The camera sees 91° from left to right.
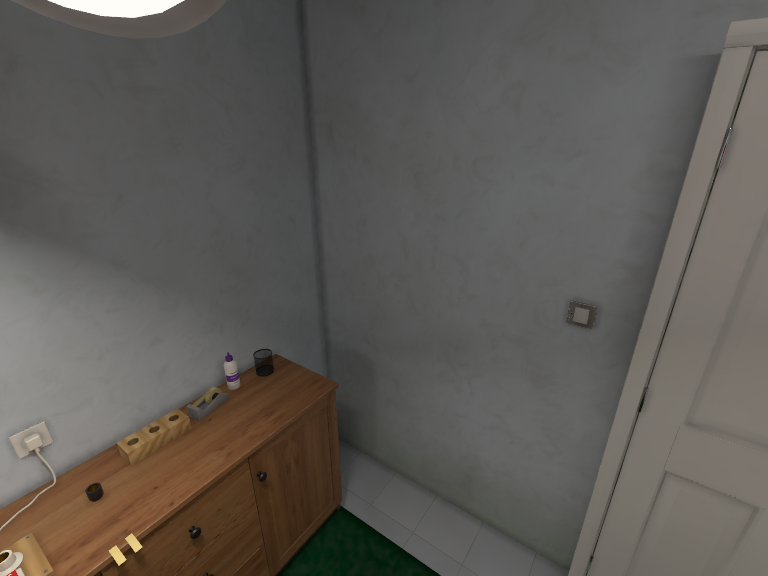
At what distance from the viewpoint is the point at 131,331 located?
4.330 ft

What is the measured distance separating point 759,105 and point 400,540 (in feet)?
6.739

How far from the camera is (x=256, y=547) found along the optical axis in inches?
58.58

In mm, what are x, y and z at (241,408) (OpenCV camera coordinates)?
(-573, 485, 1527)

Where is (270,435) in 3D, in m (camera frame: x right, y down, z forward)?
(-0.417, 0.542, 1.395)

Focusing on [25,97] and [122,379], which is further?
[122,379]

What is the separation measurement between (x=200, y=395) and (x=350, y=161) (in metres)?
1.197

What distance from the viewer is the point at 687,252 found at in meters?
1.009

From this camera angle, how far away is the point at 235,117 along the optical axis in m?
1.457

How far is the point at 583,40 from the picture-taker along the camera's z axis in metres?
1.079

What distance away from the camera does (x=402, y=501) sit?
6.660ft

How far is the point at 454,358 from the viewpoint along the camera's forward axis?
1702 millimetres

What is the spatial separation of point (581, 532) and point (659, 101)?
1512 millimetres

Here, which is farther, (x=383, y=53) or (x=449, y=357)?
(x=449, y=357)

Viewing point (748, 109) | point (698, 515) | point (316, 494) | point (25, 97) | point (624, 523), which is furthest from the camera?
point (316, 494)

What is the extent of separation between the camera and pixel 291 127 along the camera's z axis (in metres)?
1.679

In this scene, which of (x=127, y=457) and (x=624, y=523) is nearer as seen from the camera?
(x=127, y=457)

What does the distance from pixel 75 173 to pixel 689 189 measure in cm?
167.0

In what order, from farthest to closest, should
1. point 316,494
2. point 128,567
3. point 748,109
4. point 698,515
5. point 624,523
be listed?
point 316,494 → point 624,523 → point 698,515 → point 128,567 → point 748,109

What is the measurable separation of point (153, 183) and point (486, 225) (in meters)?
1.171

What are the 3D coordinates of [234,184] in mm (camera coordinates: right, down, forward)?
(-597, -413, 1515)

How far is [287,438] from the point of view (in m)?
1.507

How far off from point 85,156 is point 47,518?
105.5 centimetres
